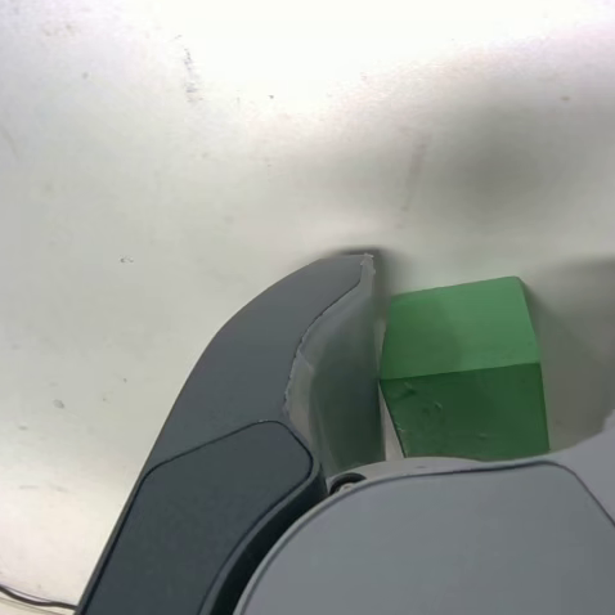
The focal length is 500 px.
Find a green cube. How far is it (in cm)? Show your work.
Position in the image: (461, 377)
Edges: (381, 385), (539, 363)
Apparent span = sqrt((539 - 381)^2 + (385 - 363)^2) = 160 px
Real span: about 3.6 cm
Depth = focal length * real span / apparent span = 500 * 3.6 / 160 = 11.2 cm
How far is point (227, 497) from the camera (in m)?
0.066
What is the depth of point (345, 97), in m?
0.123
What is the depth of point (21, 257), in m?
0.162
